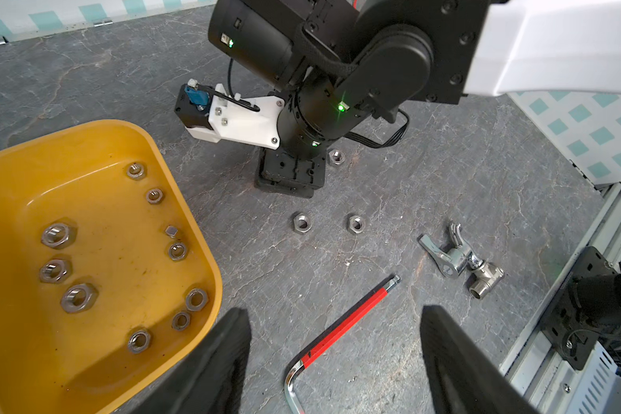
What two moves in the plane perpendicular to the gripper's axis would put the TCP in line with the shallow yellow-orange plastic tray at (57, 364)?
left: 25.5 cm, down: 17.1 cm

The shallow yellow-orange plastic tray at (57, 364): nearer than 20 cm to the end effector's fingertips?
no

